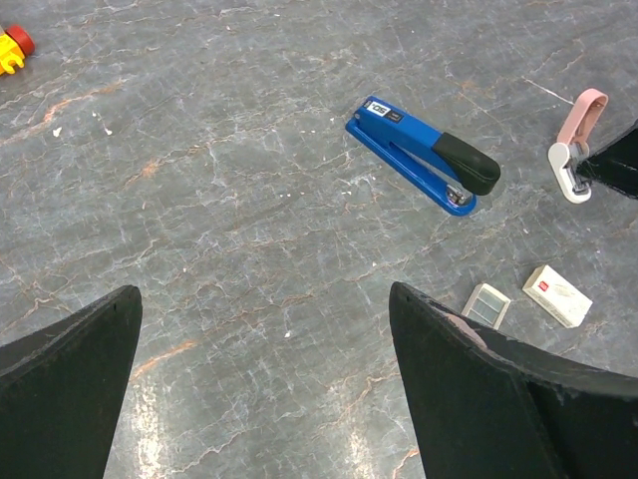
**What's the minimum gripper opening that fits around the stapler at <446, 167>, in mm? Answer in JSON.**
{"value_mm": 54}

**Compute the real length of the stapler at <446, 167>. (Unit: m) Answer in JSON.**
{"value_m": 0.141}

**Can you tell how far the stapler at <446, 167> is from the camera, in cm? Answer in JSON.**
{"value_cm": 39.7}

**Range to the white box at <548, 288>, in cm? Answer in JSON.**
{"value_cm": 39.9}

